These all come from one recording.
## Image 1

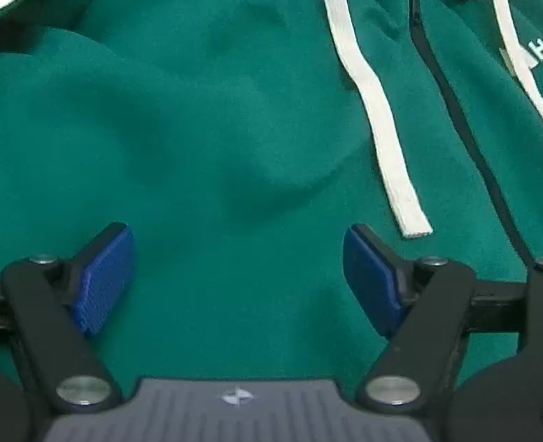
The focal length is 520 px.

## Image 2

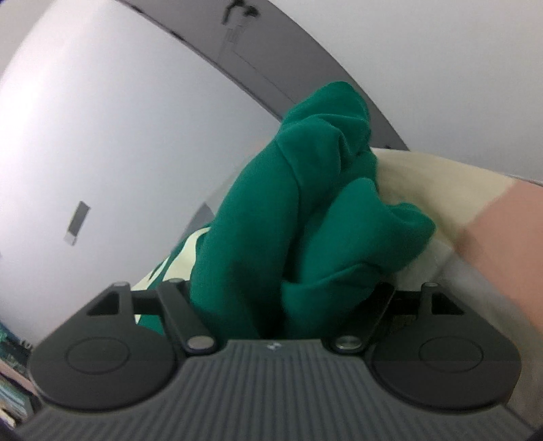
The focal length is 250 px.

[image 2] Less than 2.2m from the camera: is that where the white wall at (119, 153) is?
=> yes
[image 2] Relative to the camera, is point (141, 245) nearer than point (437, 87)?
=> no
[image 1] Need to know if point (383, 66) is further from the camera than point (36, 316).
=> yes
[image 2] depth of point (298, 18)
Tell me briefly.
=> Its depth is about 0.660m.
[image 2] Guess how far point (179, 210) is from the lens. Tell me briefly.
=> About 1.674m.
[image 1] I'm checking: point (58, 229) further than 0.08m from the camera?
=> yes
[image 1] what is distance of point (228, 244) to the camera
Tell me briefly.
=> Around 0.203m.
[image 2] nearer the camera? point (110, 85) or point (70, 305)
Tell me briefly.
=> Closer: point (110, 85)
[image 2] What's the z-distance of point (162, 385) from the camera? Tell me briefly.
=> It's 0.040m away.
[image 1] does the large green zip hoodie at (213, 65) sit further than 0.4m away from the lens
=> no
